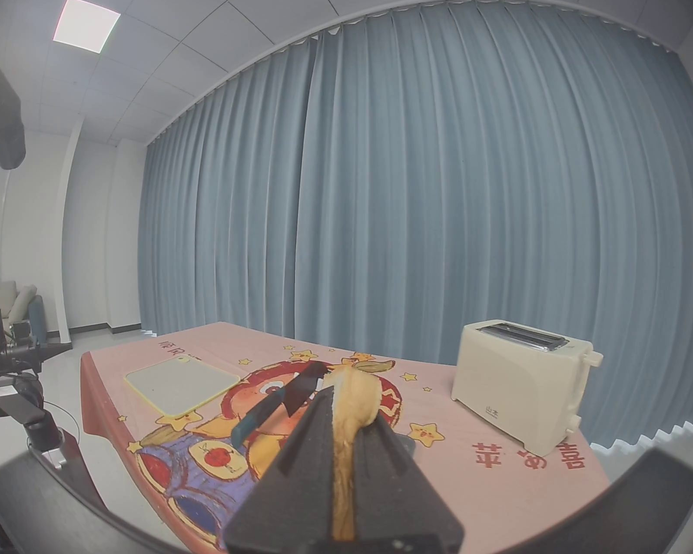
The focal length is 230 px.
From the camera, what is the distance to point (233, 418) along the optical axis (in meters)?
0.33

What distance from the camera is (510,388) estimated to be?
27.8cm

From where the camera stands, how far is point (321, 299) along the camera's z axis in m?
1.28

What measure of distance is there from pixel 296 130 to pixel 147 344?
1419 mm

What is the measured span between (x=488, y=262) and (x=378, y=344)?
0.68 metres

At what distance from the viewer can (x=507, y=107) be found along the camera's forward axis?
803 mm

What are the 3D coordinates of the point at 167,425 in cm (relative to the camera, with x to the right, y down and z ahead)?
(-29.9, 25.0, 27.2)

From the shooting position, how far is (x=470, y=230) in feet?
3.11

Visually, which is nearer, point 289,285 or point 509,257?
point 509,257

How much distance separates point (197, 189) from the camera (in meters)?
1.79

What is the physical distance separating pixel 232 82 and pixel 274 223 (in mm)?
1700

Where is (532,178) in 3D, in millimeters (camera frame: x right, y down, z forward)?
(855, -451, 803)

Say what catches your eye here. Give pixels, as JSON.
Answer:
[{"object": "bread", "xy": [355, 399]}]

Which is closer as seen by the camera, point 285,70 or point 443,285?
point 443,285

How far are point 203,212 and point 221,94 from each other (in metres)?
1.25

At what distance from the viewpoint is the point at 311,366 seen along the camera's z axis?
1.409 ft

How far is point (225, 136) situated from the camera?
5.288 feet

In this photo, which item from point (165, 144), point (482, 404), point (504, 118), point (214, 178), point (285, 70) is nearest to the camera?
point (482, 404)
